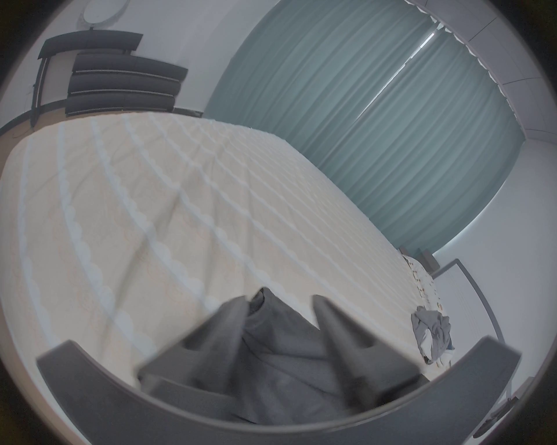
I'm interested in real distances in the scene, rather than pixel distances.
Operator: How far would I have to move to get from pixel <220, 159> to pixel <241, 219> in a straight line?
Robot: 18 cm
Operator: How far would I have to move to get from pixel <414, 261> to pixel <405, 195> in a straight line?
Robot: 62 cm
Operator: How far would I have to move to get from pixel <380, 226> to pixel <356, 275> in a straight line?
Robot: 133 cm
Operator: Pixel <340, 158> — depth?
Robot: 129 cm
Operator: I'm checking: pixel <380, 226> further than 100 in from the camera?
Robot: no
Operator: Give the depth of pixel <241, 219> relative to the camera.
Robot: 25 cm
